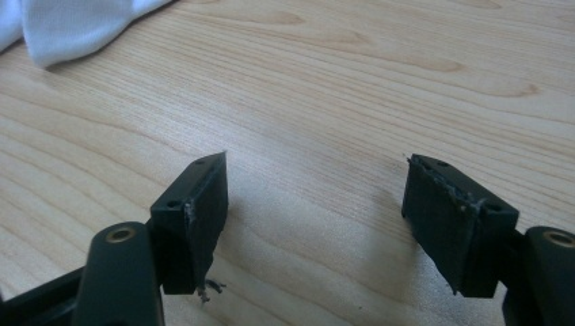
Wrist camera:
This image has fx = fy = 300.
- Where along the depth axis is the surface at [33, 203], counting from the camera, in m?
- Roughly 0.110 m.
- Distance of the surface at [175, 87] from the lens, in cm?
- Roughly 13.7 cm from the viewpoint.
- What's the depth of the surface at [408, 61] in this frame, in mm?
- I'd estimate 145 mm.
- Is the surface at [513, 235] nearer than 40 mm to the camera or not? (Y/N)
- N
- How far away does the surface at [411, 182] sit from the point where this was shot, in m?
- Approximately 0.088 m.
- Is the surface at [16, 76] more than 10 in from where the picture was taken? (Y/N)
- N
